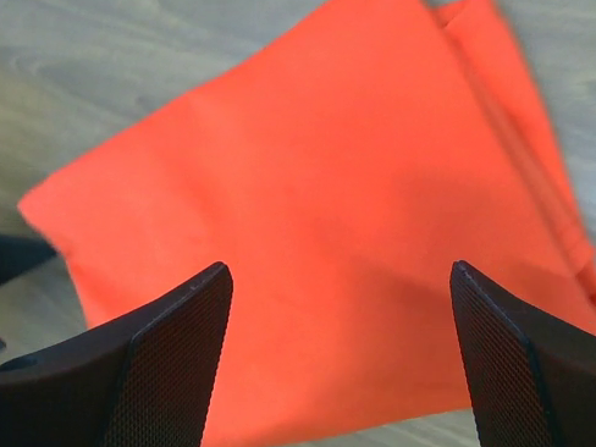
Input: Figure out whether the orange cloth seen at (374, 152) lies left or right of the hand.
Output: Right
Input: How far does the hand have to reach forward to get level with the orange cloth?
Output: 3.3 inches
